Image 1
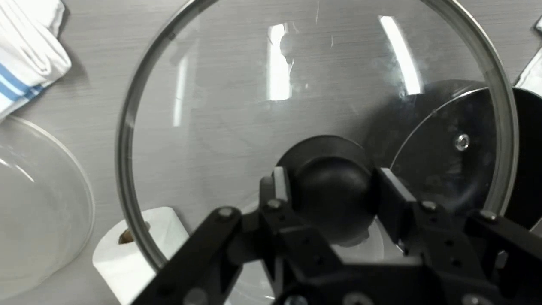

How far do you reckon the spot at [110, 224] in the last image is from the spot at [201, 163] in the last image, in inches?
6.4 inches
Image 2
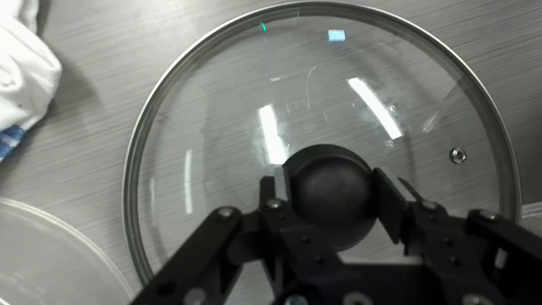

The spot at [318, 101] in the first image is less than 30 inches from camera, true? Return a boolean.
true
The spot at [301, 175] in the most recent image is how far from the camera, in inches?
5.8 inches
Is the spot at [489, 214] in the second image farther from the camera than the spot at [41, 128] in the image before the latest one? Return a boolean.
false
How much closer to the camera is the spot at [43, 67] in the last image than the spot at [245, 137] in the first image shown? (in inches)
10.1 inches
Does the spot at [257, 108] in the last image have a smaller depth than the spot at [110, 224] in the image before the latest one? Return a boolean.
true
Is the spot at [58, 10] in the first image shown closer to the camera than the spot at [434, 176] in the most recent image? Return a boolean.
false
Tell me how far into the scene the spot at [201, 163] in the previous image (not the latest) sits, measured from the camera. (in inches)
17.2 inches
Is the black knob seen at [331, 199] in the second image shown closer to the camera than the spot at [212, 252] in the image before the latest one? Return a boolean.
false
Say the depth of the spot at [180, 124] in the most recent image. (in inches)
8.7 inches
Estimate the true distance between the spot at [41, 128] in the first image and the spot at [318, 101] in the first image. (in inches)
14.0 inches
